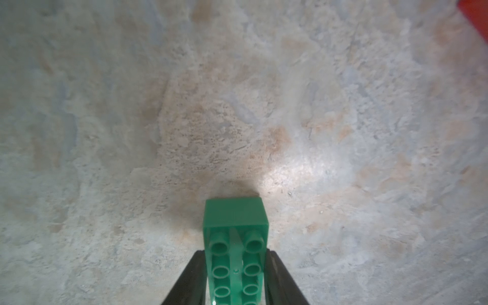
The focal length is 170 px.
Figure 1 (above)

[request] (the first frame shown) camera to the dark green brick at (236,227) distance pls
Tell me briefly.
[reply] Looks like 7.8cm.
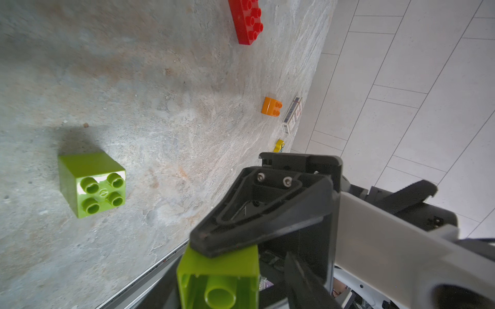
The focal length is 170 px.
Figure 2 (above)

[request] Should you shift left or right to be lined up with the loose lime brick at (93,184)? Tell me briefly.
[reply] Left.
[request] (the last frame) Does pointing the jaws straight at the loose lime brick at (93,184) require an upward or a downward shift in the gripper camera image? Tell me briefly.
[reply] That's a move up.
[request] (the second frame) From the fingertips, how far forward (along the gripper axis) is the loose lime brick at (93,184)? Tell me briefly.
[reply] Roughly 4.0cm.
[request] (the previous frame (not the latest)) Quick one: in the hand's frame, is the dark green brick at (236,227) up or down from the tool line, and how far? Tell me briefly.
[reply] 2.7cm up relative to the gripper axis.
